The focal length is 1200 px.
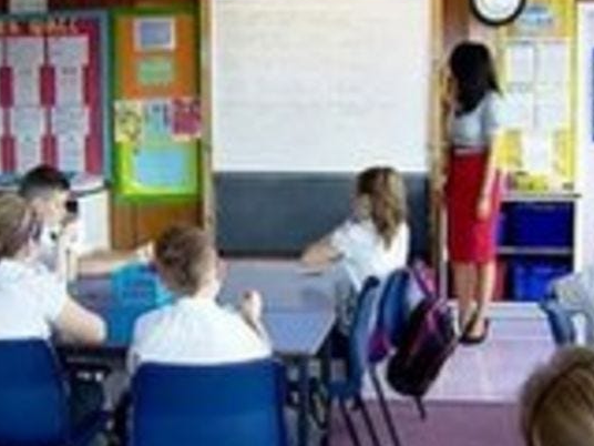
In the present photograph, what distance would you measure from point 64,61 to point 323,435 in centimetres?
496

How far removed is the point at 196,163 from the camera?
8.14 metres

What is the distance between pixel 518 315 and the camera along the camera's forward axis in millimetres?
7502

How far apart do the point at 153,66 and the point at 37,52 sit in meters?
0.86

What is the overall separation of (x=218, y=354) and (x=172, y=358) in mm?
121

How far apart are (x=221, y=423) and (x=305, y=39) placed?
5097 millimetres

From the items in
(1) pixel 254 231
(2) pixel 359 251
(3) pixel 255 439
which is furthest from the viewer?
(1) pixel 254 231

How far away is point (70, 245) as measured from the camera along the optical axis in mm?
4378

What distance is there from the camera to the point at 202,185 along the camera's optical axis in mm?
8110

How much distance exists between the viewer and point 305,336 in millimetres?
3408

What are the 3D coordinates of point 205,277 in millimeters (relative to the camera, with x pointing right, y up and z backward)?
(-245, -147, -3224)

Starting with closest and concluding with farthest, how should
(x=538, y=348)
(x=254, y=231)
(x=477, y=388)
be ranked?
(x=477, y=388) → (x=538, y=348) → (x=254, y=231)

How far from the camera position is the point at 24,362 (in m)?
3.18

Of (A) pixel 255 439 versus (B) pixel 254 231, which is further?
(B) pixel 254 231

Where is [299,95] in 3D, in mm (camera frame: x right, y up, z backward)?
(17, 827, -7882)

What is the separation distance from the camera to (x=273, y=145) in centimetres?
794

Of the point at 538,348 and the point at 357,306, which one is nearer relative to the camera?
the point at 357,306

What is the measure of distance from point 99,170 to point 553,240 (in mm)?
3089

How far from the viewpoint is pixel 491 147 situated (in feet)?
22.3

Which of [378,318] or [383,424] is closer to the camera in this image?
[378,318]

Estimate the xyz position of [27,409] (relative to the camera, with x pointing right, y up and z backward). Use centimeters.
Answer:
(-73, -50, -322)

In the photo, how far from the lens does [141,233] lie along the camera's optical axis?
835 centimetres

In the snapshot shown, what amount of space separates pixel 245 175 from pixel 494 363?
2389 millimetres
